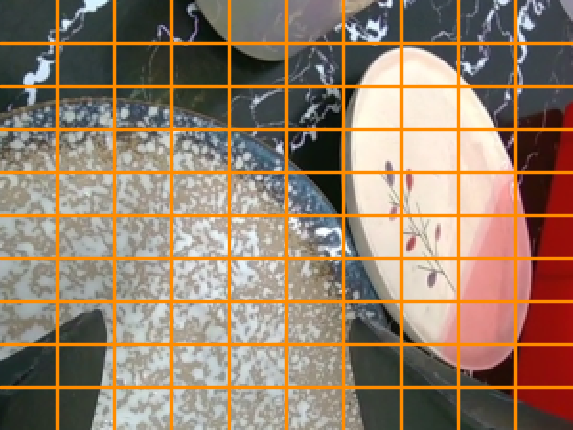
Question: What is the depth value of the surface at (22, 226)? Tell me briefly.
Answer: Approximately 0.201 m.

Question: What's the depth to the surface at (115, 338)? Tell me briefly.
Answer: About 0.216 m.

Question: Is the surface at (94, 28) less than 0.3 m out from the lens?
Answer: Yes

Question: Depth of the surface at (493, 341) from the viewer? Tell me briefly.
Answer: Roughly 0.361 m from the viewpoint.

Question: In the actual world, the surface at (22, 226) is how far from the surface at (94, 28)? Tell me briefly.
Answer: 0.103 m or so.

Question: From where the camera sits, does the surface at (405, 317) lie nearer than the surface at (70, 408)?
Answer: No

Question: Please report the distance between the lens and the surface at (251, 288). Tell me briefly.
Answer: The depth is 0.264 m.

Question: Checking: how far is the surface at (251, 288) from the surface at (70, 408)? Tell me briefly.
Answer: They're about 0.156 m apart.

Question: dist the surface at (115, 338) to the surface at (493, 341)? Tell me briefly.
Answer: The distance is about 0.256 m.

